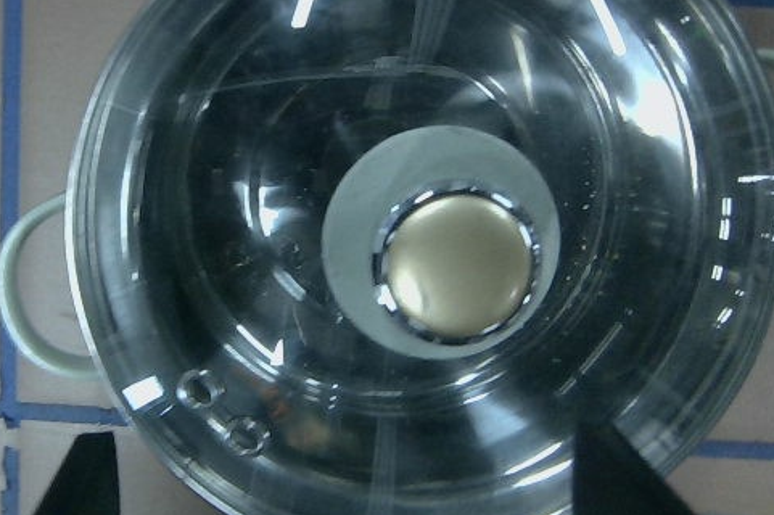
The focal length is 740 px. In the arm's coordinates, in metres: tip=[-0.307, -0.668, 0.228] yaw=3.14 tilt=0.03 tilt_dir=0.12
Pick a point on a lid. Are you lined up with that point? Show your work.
Lid: at (427, 200)
Spot straight below the gripper: (318, 240)
Offset right in the image ≈ 0.024 m
Offset up in the image ≈ 0.048 m
Image right, in the arm's axes = (cos(yaw), sin(yaw)) = (cos(3.14), sin(3.14)) = (-1.000, 0.002)
Image up, in the arm's axes = (-sin(yaw), cos(yaw)) = (-0.002, -1.000)
Move = offset right · image right + offset up · image up = 0.024 · (-1.000, 0.002) + 0.048 · (-0.002, -1.000) = (-0.024, -0.048) m
Goal = tip + move = (-0.307, -0.668) + (-0.024, -0.048) = (-0.331, -0.716) m
Length of the move = √((-0.024)² + (-0.048)²) = 0.054 m
Lined up (within 0.02 m)? 0.054 ≥ 0.02, so no
